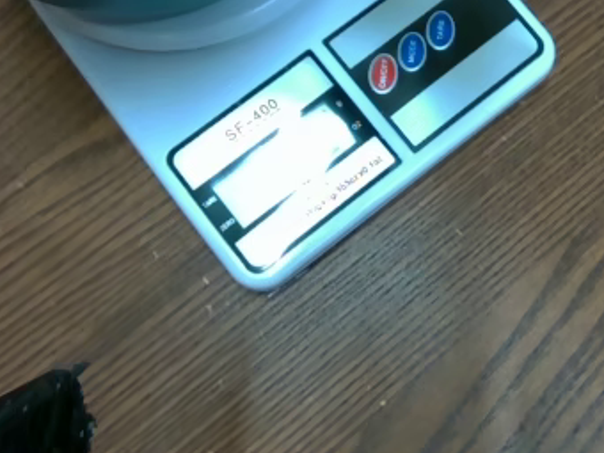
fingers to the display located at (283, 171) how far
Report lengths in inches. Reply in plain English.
5.0 in.
